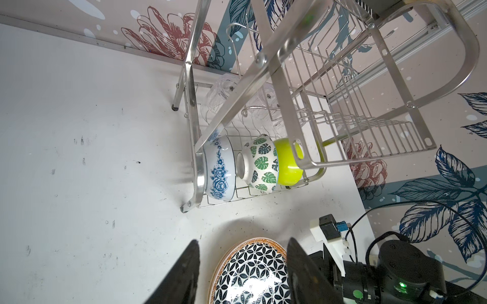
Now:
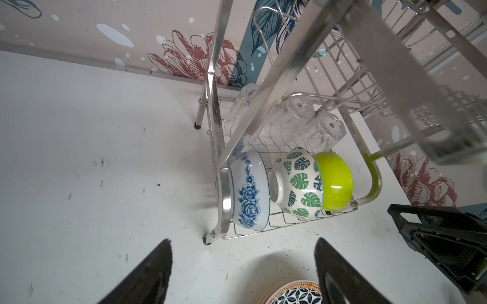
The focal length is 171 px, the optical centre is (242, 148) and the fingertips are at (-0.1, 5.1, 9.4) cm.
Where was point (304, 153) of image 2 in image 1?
[267, 140]
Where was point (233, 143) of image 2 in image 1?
[208, 133]
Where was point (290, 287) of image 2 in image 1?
[249, 243]
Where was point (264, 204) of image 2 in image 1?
[231, 181]
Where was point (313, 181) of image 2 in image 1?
[272, 163]
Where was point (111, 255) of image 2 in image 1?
[99, 222]
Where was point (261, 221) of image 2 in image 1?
[228, 194]
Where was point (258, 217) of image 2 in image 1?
[226, 191]
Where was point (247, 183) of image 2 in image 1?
[218, 165]
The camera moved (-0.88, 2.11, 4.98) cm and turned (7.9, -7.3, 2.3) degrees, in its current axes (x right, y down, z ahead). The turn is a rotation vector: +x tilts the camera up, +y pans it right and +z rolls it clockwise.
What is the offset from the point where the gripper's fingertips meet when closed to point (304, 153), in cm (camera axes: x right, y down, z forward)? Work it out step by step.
Same point in image 1: (267, 140)
Lens distortion: small
Corrected for the turn = (267, 140) rotated by (-7.9, 7.3, -2.3) degrees = (290, 162)
Disparity in x = 290 − 304 = -14 px
Pixels from centre = 290 − 242 = 48 px
Depth = (focal length × move right − pixels from centre × move ahead) / disparity = (171 × (-0.88) − 48 × 4.98) / (-14) = (-150.48 − 239.04) / (-14) = -389.52 / (-14) = 27.8 cm
Right of the camera = (x − centre x) × depth / focal length = (304 − 242) × 27.8 / 171 = 10.1 cm
Down from the camera = (y − centre y) × depth / focal length = (153 − 148) × 27.8 / 171 = 0.8 cm
Offset = (right, down, depth) − fingertips = (10.1, 0.8, 27.8) − (-0.1, 5.1, 9.4) = (10.2, -4.3, 18.4) cm
Would closing now pinch that exact spot? no
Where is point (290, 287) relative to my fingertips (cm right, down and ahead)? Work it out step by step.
Same point in image 1: (249, 243)
Lens distortion: small, but non-square pixels can throw off triangulation
Depth ≈ 27.3 cm
Right of the camera ≈ 7.6 cm
Down from the camera ≈ 20.9 cm
Offset = (right, down, depth) − fingertips = (7.6, 20.9, 27.3) − (-0.1, 5.1, 9.4) = (7.7, 15.8, 17.9) cm
Would closing now pinch that exact spot? no
